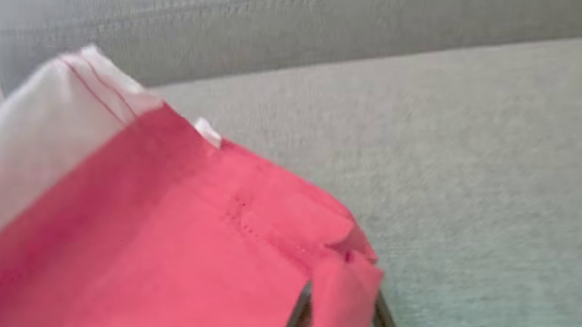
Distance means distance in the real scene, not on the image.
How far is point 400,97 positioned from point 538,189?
69 millimetres

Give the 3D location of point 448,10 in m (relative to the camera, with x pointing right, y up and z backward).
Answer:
(0.111, 0.106, -0.318)

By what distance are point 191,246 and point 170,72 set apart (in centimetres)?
25.2

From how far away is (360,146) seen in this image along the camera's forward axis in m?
0.165

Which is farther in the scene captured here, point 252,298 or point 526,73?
point 526,73

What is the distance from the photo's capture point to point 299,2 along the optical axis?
0.329m

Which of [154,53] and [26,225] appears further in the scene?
[154,53]

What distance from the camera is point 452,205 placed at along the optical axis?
13.8 centimetres

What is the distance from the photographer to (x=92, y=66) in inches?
5.60

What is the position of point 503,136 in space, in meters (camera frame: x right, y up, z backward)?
(0.079, 0.011, -0.157)

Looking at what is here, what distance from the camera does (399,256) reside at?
5.01 inches

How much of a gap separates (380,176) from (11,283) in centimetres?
11.9

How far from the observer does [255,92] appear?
204 mm

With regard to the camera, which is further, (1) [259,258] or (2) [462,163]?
(2) [462,163]

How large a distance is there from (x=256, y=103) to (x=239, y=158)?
0.177 ft

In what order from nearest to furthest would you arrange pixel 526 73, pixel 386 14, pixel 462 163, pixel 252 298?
pixel 252 298 < pixel 462 163 < pixel 526 73 < pixel 386 14

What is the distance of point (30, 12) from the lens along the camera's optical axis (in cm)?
37.2

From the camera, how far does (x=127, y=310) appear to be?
0.397ft

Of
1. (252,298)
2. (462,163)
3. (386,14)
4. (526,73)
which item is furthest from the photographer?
(386,14)

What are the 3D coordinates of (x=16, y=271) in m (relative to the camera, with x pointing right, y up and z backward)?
(-0.080, -0.031, -0.128)

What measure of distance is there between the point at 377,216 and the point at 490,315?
4.7cm

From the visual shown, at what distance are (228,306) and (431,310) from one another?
0.187 feet

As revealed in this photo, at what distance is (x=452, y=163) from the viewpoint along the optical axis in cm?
15.1
